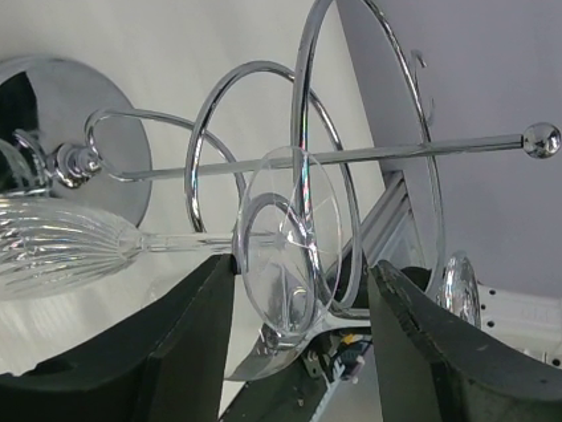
Prompt: Could you estimate how far the point at 440,308 is from the camera? A rough figure will do. Use a full sentence.
Response: In this image, the depth of the point at 440,308 is roughly 10 centimeters.

Prompt: Checking: how far is the point at 300,392 from my camera right now? A rough figure will do. Use a full sentence.
Response: The point at 300,392 appears at a camera distance of 58 centimeters.

Prompt: Is the point at 219,366 farther from the camera than the point at 150,324, or is it the other way around? Use a full sentence.
Response: Of the point at 219,366 and the point at 150,324, the one with the larger depth is the point at 219,366.

Prompt: is the point at 532,8 more distant from the lens than the point at 125,5
(yes/no)
Response: yes

Prompt: From the viewpoint of this shot, is the point at 488,228 under 200 centimeters away? (yes/no)
Response: yes

Prompt: Between the point at 440,308 and the point at 219,366, what's the distance? A rough figure will do. Use a full sentence.
Response: A straight line from the point at 440,308 to the point at 219,366 would be 6 centimeters long.

Prompt: distance from the point at 300,392 to the point at 488,228? A rough figure will do. Use a full sentence.
Response: The distance of the point at 300,392 from the point at 488,228 is about 45 centimeters.

